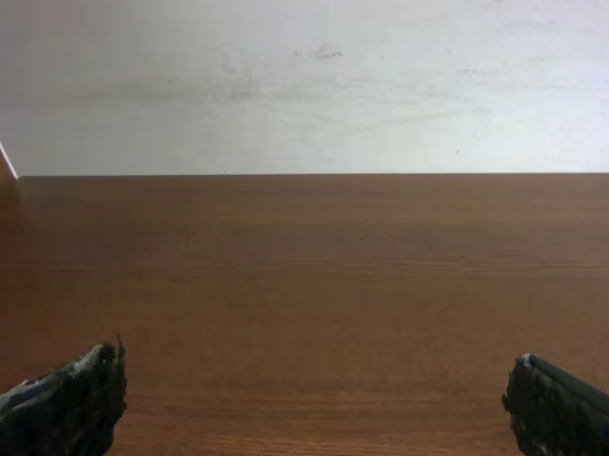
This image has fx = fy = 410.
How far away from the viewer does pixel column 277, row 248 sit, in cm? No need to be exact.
Approximately 46 centimeters.
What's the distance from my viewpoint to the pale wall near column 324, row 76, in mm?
Approximately 549 millimeters.
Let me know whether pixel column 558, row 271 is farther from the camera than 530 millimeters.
No.
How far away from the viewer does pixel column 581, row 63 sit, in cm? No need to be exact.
Approximately 50 centimeters.
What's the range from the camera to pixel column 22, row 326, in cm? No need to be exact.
Approximately 38 centimeters.
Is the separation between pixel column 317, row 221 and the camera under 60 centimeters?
Yes.
